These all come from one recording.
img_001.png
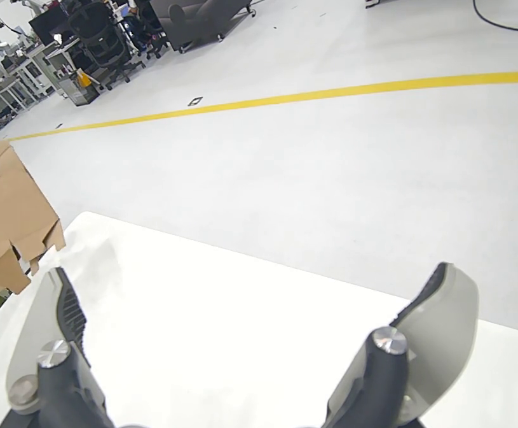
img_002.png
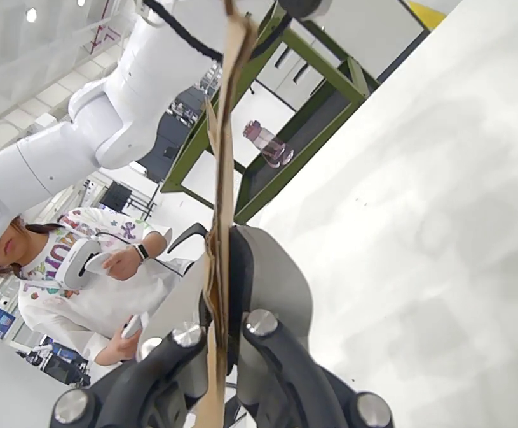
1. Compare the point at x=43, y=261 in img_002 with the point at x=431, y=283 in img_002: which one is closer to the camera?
The point at x=431, y=283 in img_002
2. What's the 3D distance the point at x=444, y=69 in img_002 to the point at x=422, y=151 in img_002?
4.8 in
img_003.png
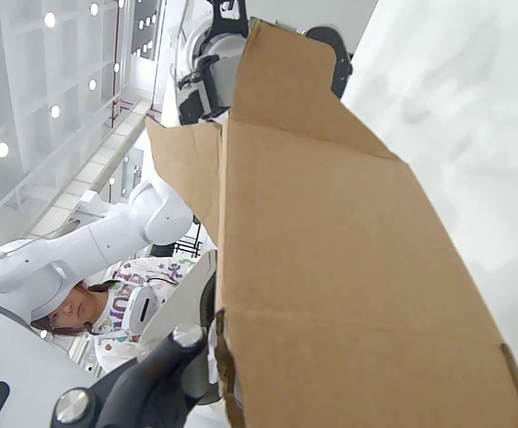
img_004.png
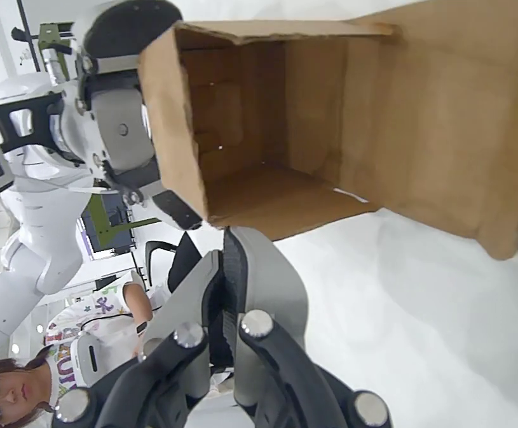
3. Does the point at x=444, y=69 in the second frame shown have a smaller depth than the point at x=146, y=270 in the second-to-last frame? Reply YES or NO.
YES
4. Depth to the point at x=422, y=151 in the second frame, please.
14.2 in
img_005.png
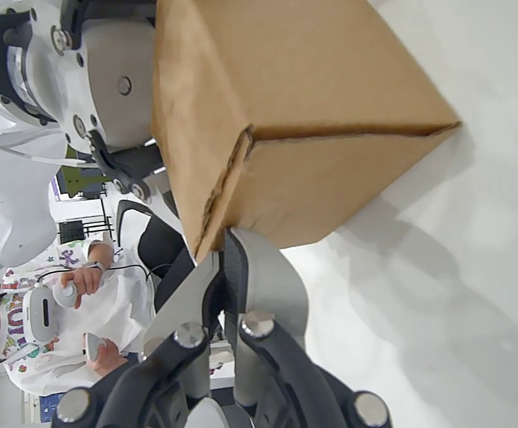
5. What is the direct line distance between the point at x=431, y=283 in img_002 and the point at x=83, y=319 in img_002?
34.4 in
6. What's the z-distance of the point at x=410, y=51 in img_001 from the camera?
77.1 in
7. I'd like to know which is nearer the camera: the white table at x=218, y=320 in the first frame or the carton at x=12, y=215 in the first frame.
The white table
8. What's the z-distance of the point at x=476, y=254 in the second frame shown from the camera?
9.9 in
